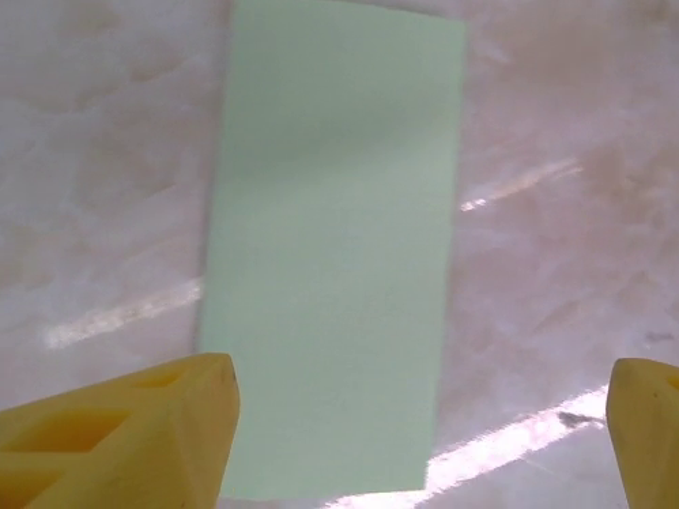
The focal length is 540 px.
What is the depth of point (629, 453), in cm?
8.7
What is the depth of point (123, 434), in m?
0.065
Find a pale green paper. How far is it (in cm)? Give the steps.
Location: (334, 202)
Endpoints: (208, 242), (445, 263)
Size in pixels = √((445 - 208)² + (263 - 242)²) = 238 px
Real size ≈ 9.7 cm
Distance from the camera = focal length · real size / size in pixels = 540 · 9.7 / 238 = 22.0 cm
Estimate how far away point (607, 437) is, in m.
0.239
